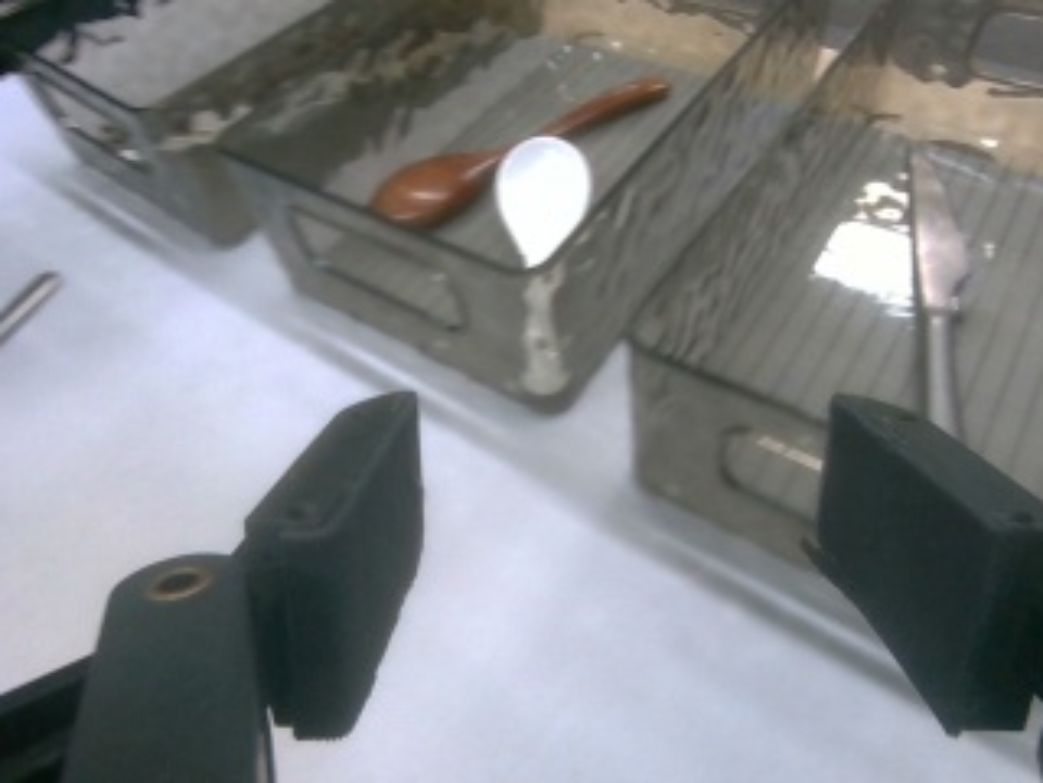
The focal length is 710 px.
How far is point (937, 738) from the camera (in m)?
0.197
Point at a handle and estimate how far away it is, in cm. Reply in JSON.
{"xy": [617, 102], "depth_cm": 37.4}
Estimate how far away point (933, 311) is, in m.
0.282
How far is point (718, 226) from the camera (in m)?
0.225
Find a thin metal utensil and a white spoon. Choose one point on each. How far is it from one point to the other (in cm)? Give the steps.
Thin metal utensil: pixel (30, 298), depth ≈ 33.7 cm
White spoon: pixel (545, 171), depth ≈ 32.4 cm
Gap across the image ≈ 25.3 cm
Depth gap = 33.7 − 32.4 = 1.3 cm
Distance = √(gap across the image² + depth gap²) = √(25.3² + 1.3²) = 25.3 cm
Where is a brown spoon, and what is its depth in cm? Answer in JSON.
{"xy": [438, 184], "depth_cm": 33.5}
